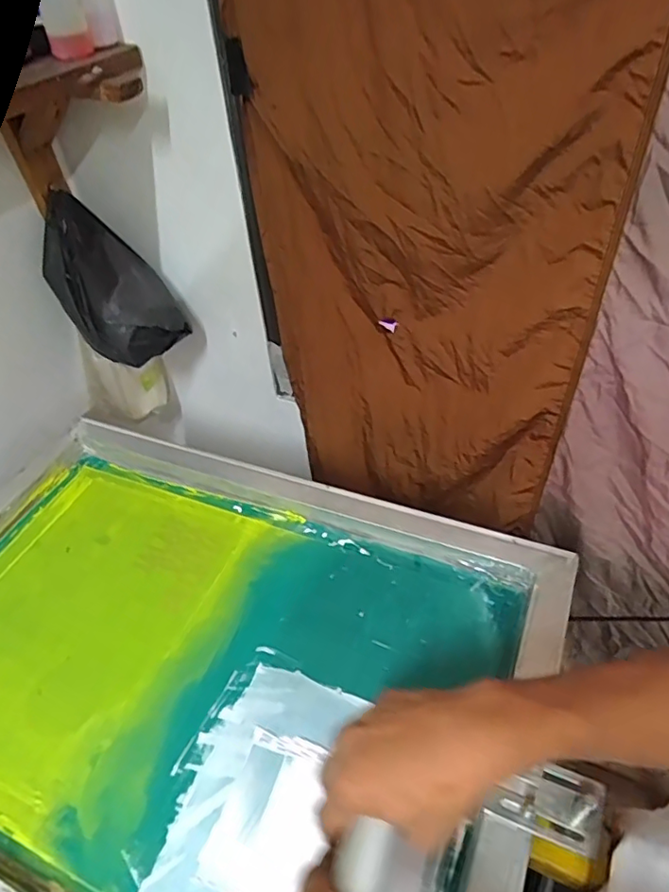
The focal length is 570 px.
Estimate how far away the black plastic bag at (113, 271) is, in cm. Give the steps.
Opposite edges: (48, 192), (167, 350)
Physical size ≈ 28.5 cm
Apparent size = √((167 − 48)² + (350 − 192)²) = 198 px
Distance from the camera = focal length × physical size ÷ apparent size = 570 × 28.5 ÷ 198 = 82.0 cm
